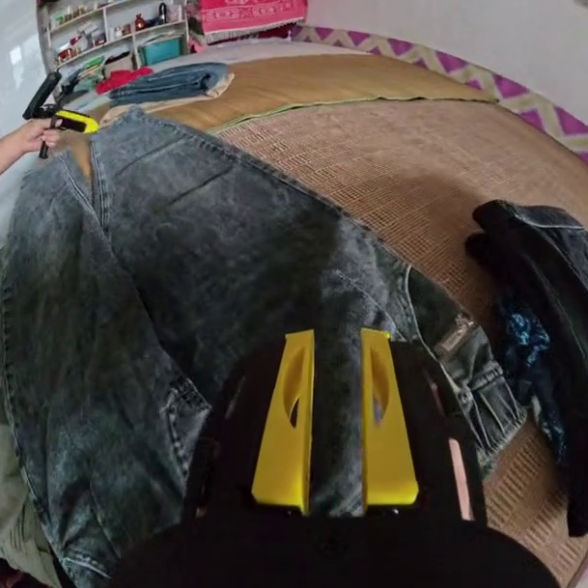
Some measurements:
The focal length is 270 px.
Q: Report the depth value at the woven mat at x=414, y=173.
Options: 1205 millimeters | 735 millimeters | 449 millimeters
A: 449 millimeters
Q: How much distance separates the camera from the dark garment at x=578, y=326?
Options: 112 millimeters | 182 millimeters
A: 182 millimeters
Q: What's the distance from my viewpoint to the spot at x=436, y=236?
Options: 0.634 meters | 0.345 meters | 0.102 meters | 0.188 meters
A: 0.345 meters
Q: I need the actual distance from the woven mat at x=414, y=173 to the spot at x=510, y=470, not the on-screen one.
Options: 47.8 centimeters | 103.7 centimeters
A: 47.8 centimeters
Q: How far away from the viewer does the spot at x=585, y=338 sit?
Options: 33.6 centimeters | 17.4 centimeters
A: 17.4 centimeters
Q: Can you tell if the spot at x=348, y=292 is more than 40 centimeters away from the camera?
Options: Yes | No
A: No
